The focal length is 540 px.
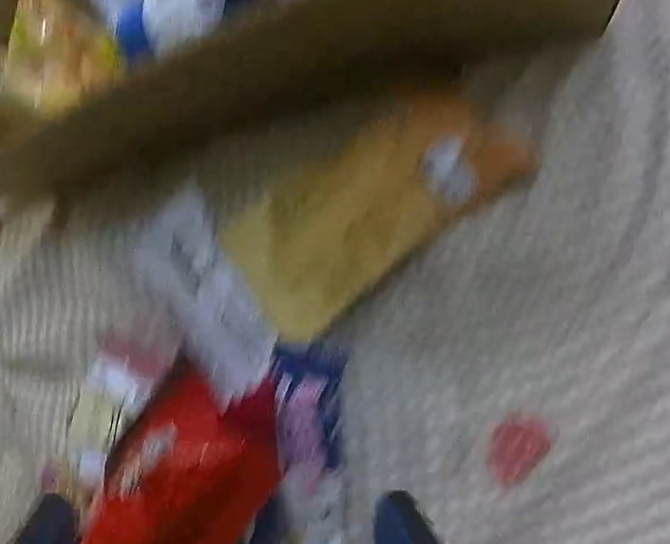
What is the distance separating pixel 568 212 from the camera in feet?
0.530

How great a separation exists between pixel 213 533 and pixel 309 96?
0.533ft

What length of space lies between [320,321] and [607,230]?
3.98 inches

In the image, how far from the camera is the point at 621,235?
6.04 inches

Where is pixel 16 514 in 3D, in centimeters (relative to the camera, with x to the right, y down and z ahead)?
(-16.3, 12.3, 22.0)

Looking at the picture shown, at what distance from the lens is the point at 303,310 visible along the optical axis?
0.596 feet

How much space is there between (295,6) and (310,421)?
0.411 feet

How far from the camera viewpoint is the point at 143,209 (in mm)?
223

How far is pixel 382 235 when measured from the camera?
0.171 m

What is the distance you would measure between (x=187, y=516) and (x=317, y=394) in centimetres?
5.7

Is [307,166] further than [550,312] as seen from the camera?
Yes

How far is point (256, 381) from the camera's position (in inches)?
7.06

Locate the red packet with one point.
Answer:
[178, 507]

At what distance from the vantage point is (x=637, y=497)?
0.132 metres

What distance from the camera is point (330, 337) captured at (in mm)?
183

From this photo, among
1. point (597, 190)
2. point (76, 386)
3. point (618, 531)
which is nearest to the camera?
point (618, 531)

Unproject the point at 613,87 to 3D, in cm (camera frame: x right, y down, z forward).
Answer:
(10.1, -6.8, 16.5)

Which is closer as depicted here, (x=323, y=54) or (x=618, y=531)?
(x=618, y=531)
